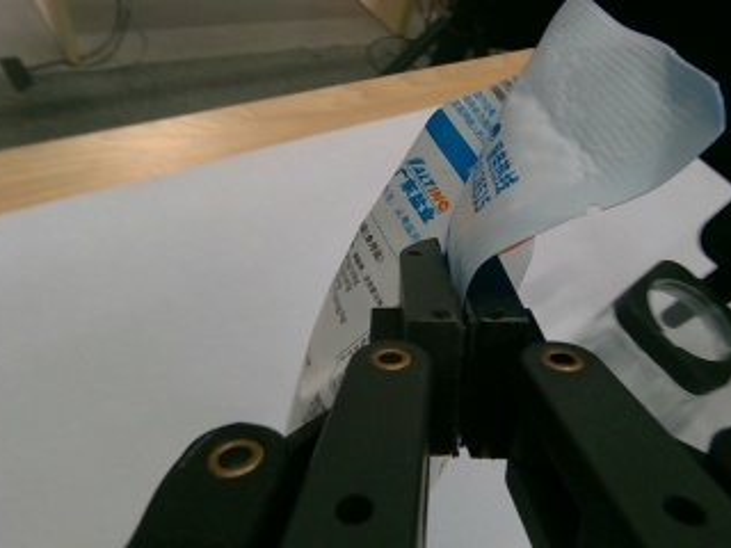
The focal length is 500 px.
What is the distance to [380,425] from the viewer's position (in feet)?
0.20

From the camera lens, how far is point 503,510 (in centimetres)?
27.1

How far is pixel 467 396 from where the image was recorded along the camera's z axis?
8.4 centimetres

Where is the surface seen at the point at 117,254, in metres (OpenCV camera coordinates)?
(-0.152, -0.012, 0.313)

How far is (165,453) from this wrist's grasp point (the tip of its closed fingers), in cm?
20.2

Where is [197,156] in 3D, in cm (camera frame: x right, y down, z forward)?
(-13.4, -9.4, 40.5)

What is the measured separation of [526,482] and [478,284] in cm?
3.7

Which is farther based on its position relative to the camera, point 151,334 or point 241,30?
point 241,30

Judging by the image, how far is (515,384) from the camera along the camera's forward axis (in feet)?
0.25

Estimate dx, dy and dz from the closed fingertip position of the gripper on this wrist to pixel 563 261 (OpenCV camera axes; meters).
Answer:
(0.149, -0.012, 0.295)

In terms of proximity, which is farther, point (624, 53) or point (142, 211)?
point (142, 211)

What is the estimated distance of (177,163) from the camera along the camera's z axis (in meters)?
0.40

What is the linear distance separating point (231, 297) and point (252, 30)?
1.79 metres

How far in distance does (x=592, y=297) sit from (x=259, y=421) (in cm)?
27.4

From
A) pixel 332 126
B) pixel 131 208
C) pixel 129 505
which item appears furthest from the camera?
pixel 332 126

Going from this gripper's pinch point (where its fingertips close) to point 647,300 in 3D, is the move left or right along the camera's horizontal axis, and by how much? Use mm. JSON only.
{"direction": "right", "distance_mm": 150}

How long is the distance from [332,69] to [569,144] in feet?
6.14

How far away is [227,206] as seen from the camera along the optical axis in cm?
35.7

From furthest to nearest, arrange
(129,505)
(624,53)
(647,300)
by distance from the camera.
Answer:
(647,300), (129,505), (624,53)

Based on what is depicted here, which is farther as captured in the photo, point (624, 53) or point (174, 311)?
point (174, 311)

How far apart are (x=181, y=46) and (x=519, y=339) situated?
186.6 centimetres

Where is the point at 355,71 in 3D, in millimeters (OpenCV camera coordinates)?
(-36, -747, 1835)

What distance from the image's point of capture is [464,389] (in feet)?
0.28

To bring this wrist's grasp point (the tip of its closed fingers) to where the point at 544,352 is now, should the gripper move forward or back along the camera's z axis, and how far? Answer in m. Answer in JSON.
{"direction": "back", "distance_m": 0.037}

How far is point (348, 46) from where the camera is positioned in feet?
6.33

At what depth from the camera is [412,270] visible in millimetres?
100

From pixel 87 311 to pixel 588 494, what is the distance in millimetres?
295
